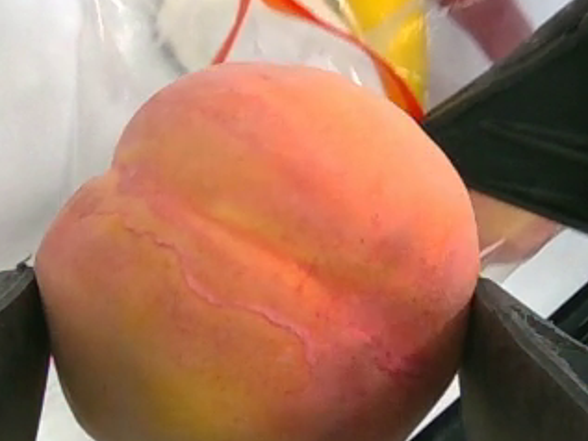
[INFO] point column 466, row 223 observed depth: 134 millimeters
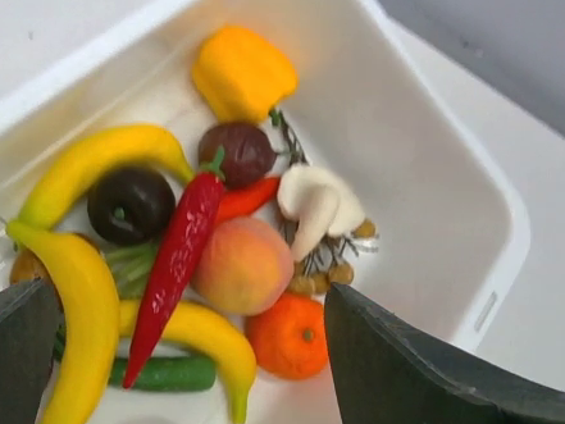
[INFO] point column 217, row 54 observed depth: 468 millimeters
